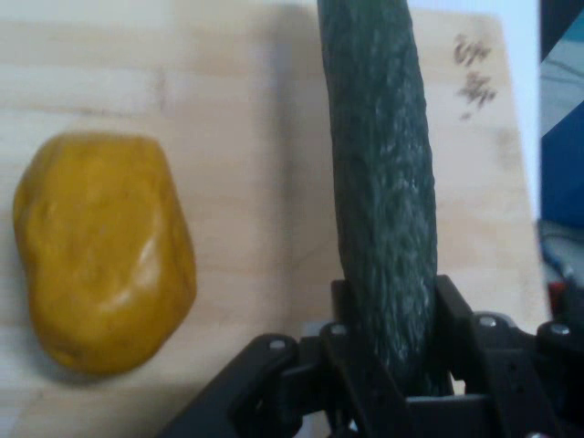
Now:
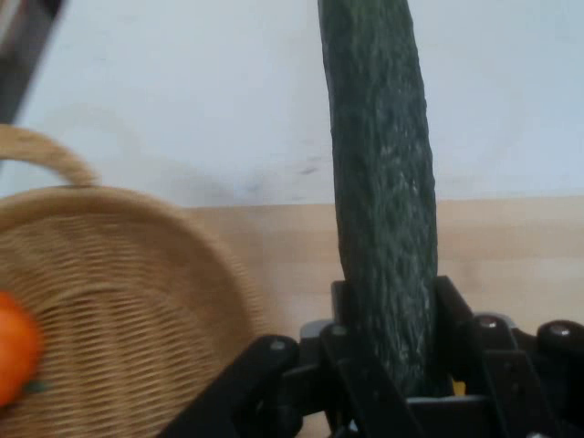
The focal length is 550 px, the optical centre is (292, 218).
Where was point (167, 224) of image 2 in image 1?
out of view
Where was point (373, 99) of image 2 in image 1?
moved
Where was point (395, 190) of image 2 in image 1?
moved
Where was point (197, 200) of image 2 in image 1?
out of view
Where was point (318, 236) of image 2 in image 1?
out of view
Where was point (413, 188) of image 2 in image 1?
moved
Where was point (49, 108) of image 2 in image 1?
out of view
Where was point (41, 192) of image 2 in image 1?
out of view
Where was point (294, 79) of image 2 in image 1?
out of view
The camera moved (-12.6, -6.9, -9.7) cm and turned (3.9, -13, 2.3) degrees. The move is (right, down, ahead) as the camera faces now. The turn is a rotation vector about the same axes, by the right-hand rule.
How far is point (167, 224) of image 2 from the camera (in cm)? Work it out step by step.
Same point in image 1: out of view, so can't triangulate
Depth by eye: about 34.3 cm
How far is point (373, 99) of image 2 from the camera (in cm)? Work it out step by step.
Same point in image 1: it moved, so can't triangulate
Depth by eye: about 16.4 cm
